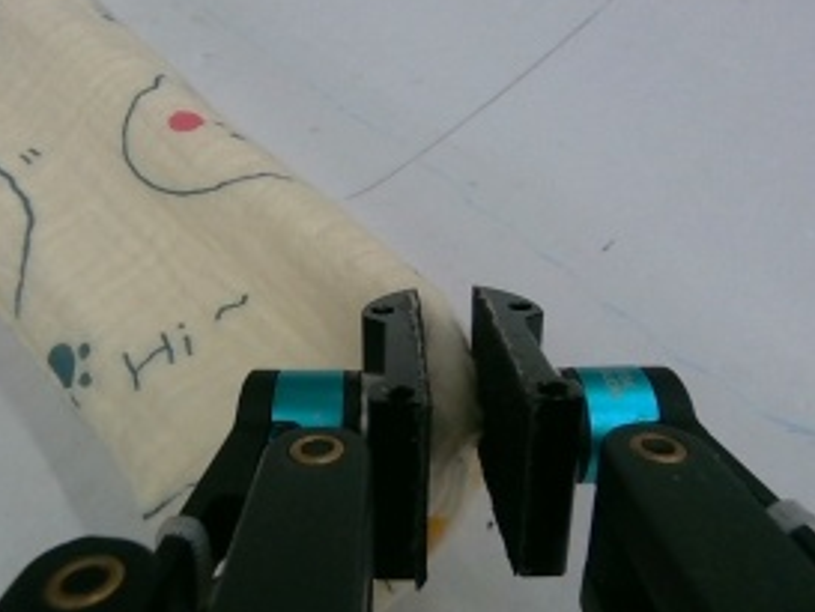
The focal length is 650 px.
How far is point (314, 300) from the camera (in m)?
0.120
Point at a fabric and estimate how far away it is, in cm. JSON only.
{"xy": [174, 270], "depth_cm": 12.9}
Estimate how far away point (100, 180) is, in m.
0.151
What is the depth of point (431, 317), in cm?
10.6
